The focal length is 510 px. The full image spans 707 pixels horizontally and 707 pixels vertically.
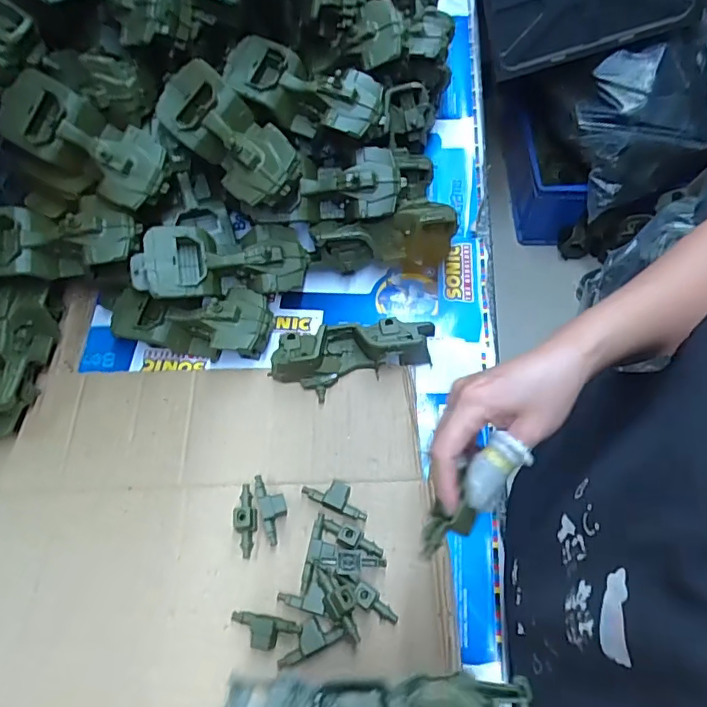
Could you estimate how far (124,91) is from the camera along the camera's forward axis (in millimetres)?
544

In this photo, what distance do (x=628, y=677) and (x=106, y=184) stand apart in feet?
1.917

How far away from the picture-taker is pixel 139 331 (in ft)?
1.852

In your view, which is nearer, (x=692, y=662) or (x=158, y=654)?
(x=692, y=662)

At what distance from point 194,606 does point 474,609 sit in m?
0.261

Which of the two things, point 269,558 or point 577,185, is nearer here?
point 269,558

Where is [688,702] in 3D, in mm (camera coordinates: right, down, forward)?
(126, 131, 192)

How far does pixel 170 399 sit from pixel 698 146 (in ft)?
4.117

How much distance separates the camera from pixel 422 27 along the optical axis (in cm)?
65.0

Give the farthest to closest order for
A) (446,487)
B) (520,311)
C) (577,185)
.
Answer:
(520,311) > (577,185) > (446,487)

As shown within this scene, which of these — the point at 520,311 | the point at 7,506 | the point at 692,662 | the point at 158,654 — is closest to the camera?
the point at 692,662

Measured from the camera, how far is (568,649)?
0.959 feet

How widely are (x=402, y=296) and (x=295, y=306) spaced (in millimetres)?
131

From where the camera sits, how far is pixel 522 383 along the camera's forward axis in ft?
1.019

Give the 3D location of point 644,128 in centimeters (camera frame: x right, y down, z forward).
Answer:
(65.5, -50.5, 115.5)

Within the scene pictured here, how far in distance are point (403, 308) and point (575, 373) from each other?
325 millimetres

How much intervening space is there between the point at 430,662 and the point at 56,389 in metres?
0.478

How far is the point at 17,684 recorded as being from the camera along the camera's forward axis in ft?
1.492

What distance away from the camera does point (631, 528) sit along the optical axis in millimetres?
250

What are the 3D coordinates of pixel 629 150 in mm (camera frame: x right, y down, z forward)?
(626, -460, 1165)

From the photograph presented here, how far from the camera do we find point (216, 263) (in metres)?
0.558

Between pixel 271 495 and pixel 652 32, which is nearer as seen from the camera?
pixel 271 495

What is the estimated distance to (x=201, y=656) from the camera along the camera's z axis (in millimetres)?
464
